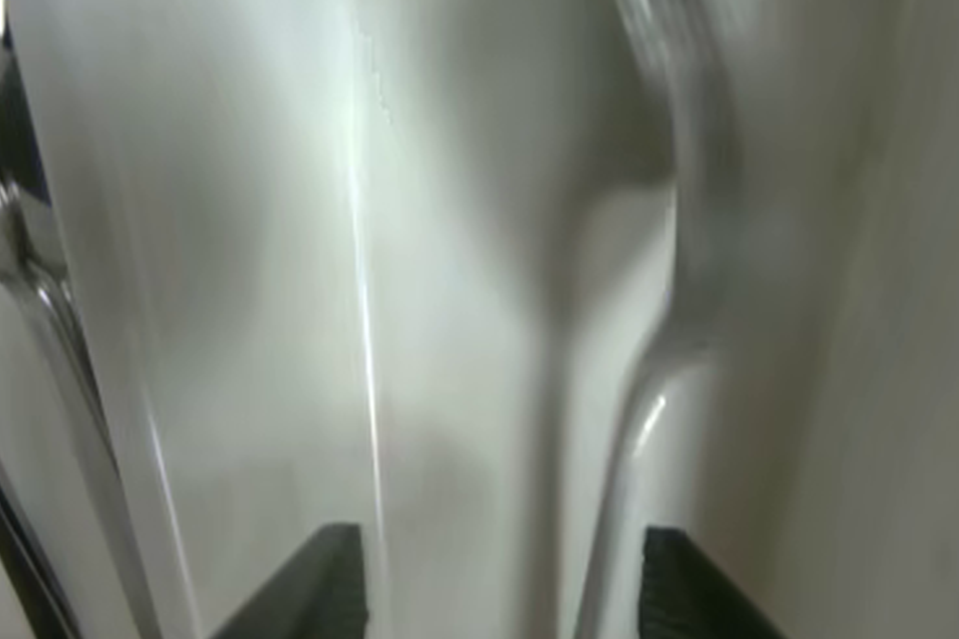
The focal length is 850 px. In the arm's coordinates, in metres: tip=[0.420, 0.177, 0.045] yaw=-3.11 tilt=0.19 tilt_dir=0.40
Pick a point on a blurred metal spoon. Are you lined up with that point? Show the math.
Blurred metal spoon: at (708, 237)
Spot straight below the gripper: (547, 319)
Error right in the image ≈ 0.024 m
Error up in the image ≈ 0.017 m
Image right, in the arm's axes = (cos(yaw), sin(yaw)) = (cos(-3.11), sin(-3.11)) = (-1.000, -0.032)
Image up, in the arm's axes = (-sin(yaw), cos(yaw)) = (0.032, -1.000)
Move = error right · image right + error up · image up = 0.024 · (-1.000, -0.032) + 0.017 · (0.032, -1.000) = (-0.023, -0.018) m
New position = tip + move = (0.420, 0.177) + (-0.023, -0.018) = (0.397, 0.159) m
Distance to move = √((-0.023)² + (-0.018)²) = 0.029 m
Lined up (within 0.02 m)? 0.029 ≥ 0.02, so no
